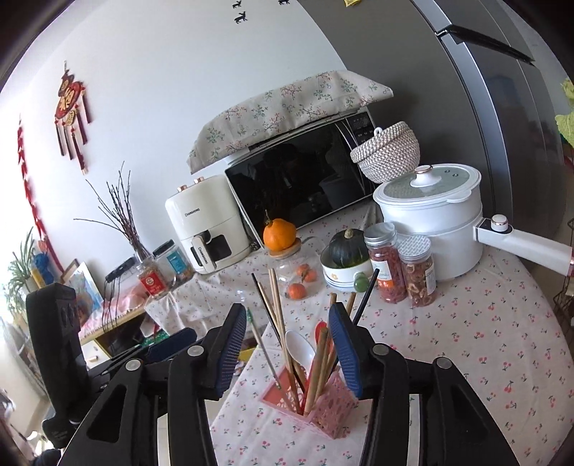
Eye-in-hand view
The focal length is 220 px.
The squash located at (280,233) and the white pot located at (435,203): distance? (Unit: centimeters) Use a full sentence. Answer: Between the squash located at (280,233) and the white pot located at (435,203), the distance is 32.6 cm.
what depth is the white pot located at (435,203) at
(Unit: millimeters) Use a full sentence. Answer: The camera sees the white pot located at (435,203) at a depth of 279 mm.
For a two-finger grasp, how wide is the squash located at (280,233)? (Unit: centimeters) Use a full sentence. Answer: The physical width of the squash located at (280,233) comes out to 7.5 cm.
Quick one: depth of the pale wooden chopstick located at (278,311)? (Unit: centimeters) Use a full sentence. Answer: The estimated depth of the pale wooden chopstick located at (278,311) from the camera is 25.6 cm.
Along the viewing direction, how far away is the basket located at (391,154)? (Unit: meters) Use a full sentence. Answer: The basket located at (391,154) is at a depth of 0.392 m.
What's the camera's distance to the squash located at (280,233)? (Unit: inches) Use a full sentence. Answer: The z-distance from the camera to the squash located at (280,233) is 19.4 in.
